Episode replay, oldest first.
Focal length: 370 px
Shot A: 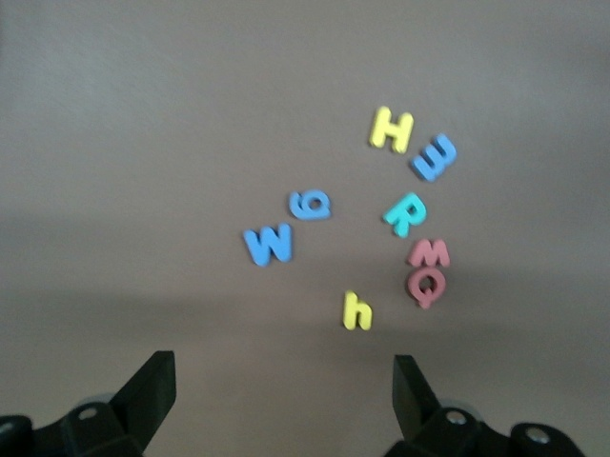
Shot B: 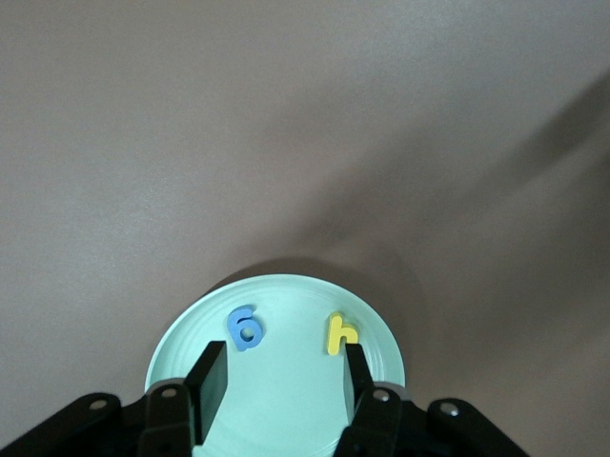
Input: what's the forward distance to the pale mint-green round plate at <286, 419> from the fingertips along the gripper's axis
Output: approximately 13.9 cm
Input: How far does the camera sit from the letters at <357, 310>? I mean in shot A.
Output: approximately 33.1 cm
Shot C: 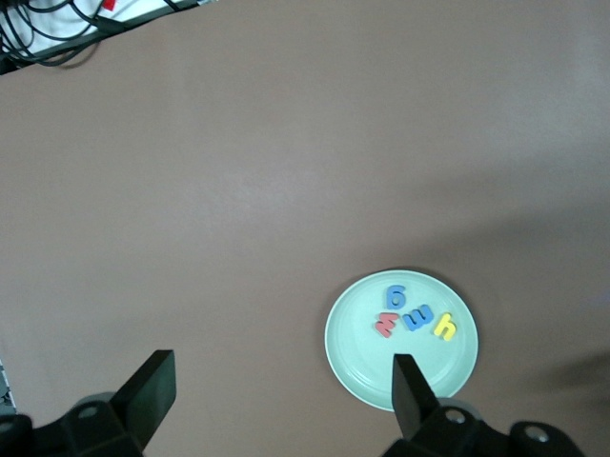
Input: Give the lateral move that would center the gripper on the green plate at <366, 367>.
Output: 9.3 cm to the right
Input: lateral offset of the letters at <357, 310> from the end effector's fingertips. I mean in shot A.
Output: 5.5 cm to the right
